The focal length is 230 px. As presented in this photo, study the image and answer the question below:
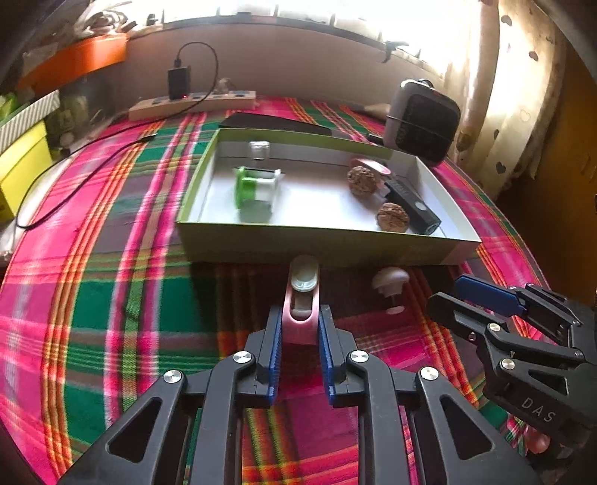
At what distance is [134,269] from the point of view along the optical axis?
13.2 cm

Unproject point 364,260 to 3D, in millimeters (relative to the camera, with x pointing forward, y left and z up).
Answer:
(157, -46, -5)

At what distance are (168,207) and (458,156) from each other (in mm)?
609

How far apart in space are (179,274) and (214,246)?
3.5 centimetres

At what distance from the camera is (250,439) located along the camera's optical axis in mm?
86

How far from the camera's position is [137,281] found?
0.419ft

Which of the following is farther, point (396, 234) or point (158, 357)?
point (396, 234)

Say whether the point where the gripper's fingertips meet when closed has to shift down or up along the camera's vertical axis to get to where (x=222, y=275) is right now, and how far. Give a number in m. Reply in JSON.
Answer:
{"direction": "up", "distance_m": 0.021}

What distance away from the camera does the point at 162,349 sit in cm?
10.6

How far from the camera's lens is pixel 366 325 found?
0.454 ft

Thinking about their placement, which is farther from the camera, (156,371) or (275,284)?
(275,284)

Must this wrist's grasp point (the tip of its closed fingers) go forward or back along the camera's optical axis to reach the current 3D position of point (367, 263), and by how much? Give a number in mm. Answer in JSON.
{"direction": "forward", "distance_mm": 31}

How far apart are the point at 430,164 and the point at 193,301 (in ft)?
1.283

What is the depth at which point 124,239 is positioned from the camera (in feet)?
0.477

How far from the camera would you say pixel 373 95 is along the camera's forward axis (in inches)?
20.04

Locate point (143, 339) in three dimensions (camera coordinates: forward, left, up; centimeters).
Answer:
(10.6, 9.2, -5.0)

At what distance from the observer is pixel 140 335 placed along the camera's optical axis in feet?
0.352

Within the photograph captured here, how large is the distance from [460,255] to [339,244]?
0.131 meters

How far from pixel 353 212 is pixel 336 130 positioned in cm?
23.0

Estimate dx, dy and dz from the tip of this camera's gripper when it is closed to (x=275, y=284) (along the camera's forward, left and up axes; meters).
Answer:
(0.016, 0.014, 0.015)

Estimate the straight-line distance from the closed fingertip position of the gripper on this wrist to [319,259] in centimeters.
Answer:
4.0

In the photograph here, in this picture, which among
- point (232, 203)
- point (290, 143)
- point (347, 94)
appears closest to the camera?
point (232, 203)

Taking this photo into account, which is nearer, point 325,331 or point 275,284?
point 325,331

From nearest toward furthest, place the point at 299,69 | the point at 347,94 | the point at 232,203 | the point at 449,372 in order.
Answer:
1. the point at 449,372
2. the point at 232,203
3. the point at 299,69
4. the point at 347,94

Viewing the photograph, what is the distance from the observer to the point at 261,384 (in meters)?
0.070

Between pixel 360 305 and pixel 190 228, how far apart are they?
0.116 m

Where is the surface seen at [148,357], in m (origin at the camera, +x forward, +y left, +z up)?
(0.101, 0.085, -0.059)
